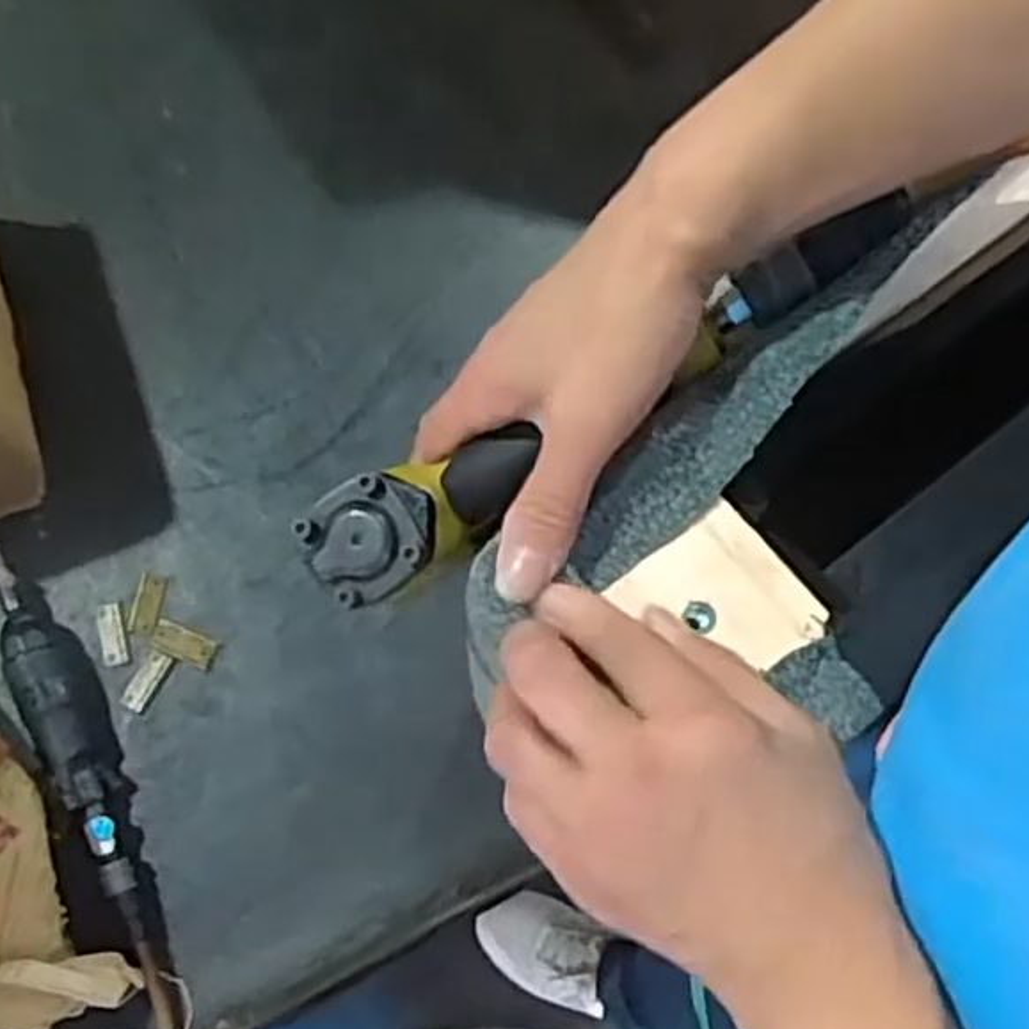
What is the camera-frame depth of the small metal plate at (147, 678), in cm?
87.0
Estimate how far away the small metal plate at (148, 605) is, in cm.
87.5
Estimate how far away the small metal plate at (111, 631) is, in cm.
87.9
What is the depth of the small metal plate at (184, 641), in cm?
87.5
